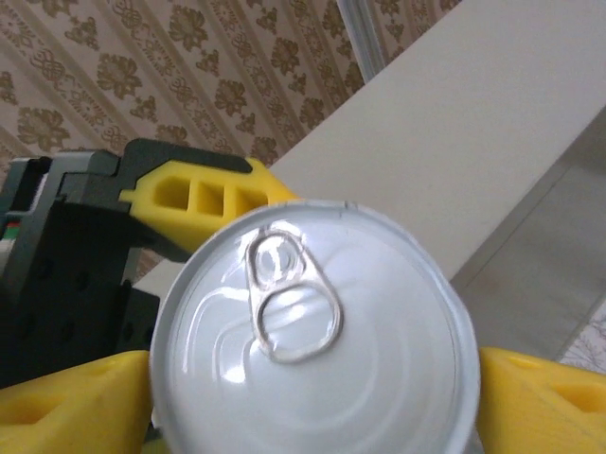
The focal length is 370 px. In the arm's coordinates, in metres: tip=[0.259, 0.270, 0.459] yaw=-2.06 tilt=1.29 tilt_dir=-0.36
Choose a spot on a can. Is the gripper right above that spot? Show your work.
Can: at (314, 333)
Going straight down, the gripper lands at: (310, 367)
Error right in the image ≈ 0.008 m
Error up in the image ≈ 0.001 m
Image right, in the arm's axes = (cos(yaw), sin(yaw)) = (cos(-2.06), sin(-2.06)) = (-0.470, -0.883)
Image up, in the arm's axes = (-sin(yaw), cos(yaw)) = (0.883, -0.470)
Move = error right · image right + error up · image up = 0.008 · (-0.470, -0.883) + 0.001 · (0.883, -0.470) = (-0.003, -0.008) m
Target = tip + move = (0.259, 0.270) + (-0.003, -0.008) = (0.256, 0.262) m
Distance to move = √((-0.003)² + (-0.008)²) = 0.009 m
Lined up (within 0.02 m)? 0.009 < 0.02, so yes
